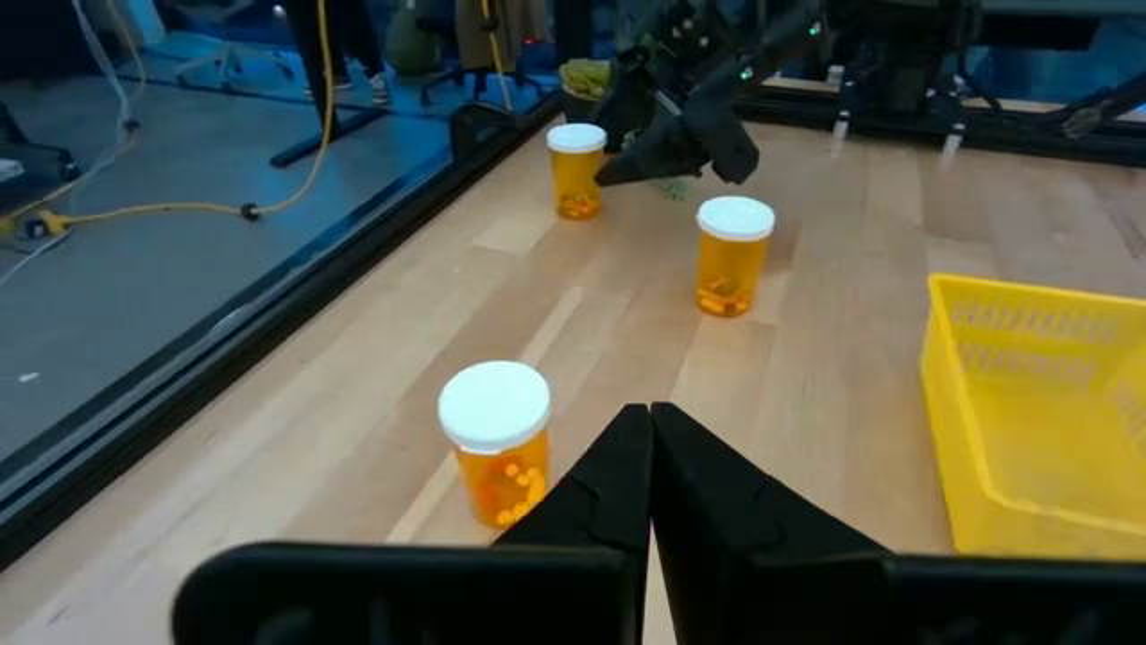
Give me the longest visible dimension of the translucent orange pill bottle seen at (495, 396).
~7.5 centimeters
